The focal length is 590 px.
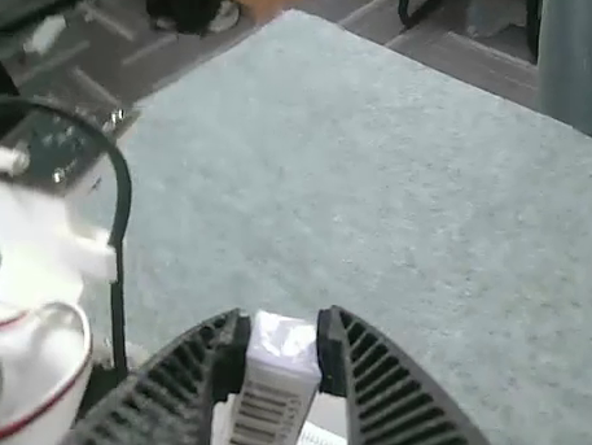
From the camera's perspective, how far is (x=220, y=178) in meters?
0.571

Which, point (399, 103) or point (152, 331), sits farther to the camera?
point (399, 103)

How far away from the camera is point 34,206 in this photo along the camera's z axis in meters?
0.285

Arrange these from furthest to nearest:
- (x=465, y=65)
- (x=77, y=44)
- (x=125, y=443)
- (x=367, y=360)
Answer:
(x=77, y=44)
(x=465, y=65)
(x=367, y=360)
(x=125, y=443)

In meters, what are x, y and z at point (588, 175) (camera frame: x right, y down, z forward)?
(0.243, -0.039, 0.483)

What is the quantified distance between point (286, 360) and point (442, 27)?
74.85 inches

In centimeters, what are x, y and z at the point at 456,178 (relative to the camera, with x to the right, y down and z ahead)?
(14.1, -3.9, 51.1)

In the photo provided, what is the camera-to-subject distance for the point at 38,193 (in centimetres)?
28.1

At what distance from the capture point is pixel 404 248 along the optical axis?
18.53 inches

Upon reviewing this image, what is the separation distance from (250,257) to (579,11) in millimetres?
447

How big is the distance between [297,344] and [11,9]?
2497mm

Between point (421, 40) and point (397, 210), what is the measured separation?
4.838ft

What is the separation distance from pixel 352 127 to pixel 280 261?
0.173 m

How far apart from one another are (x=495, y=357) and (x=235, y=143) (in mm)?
334

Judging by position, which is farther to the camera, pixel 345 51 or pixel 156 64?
pixel 156 64

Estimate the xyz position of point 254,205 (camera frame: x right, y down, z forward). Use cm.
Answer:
(-3.8, -1.5, 53.6)

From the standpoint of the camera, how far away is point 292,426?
0.135 meters

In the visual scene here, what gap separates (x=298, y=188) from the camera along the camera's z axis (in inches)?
21.27

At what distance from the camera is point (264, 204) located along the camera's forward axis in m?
0.534

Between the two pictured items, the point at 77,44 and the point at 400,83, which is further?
the point at 77,44

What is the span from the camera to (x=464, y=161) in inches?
20.57

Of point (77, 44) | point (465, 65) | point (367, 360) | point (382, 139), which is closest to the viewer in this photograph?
point (367, 360)

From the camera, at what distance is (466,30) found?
1.822m
